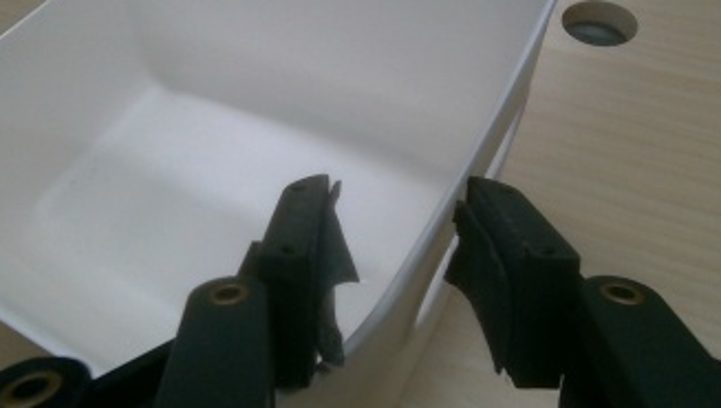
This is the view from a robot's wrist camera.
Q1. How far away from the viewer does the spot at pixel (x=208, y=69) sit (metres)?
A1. approx. 0.30 m

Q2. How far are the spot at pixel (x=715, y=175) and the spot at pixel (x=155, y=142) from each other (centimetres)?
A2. approx. 32 cm

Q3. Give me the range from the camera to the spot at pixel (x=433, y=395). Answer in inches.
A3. approx. 8 in

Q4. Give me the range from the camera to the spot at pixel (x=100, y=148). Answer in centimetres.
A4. approx. 30 cm

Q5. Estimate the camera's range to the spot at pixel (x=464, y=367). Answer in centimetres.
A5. approx. 22 cm

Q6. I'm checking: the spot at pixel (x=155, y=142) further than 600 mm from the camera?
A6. no

